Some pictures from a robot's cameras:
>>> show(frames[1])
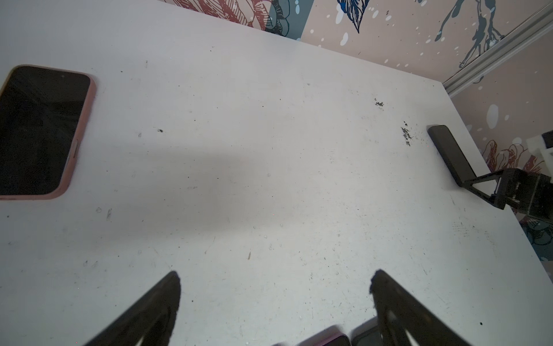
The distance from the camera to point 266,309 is 8.8 inches.
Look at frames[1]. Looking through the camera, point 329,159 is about 13.6 inches away.
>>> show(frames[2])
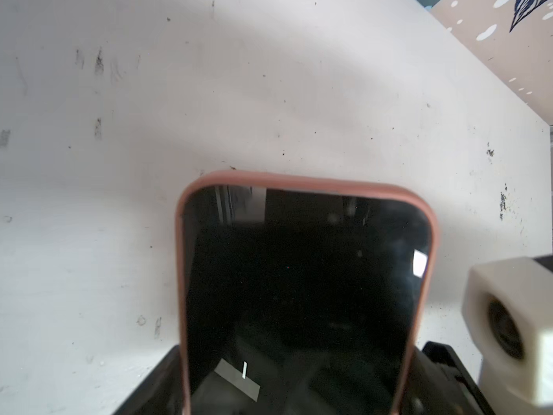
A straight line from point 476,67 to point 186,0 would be 18.2 inches long.
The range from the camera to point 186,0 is 7.5 inches.
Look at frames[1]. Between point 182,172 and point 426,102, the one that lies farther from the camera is point 426,102.
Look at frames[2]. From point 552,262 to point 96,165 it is 8.4 inches.
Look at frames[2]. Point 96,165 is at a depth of 6.2 inches.
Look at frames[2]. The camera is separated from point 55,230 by 5.8 inches.
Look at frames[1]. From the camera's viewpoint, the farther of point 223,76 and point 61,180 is point 223,76.
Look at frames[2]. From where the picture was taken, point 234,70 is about 8.1 inches away.
